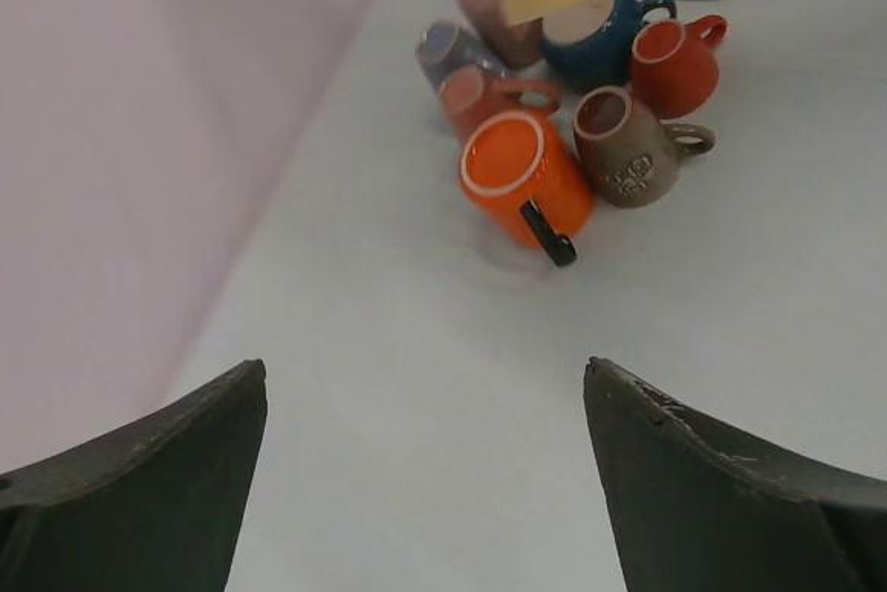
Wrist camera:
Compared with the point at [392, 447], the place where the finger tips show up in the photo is higher.
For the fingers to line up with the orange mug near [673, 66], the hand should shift 0.179 m to the right.
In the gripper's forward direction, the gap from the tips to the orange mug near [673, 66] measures 0.324 m.
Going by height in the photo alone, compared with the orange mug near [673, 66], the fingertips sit lower.
